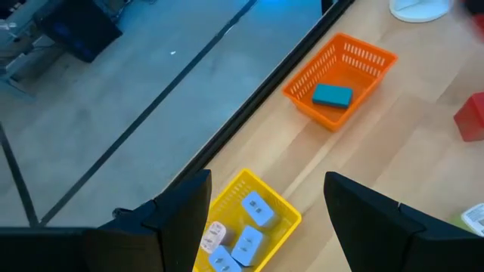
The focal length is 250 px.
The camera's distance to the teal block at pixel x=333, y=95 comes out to 16 inches.
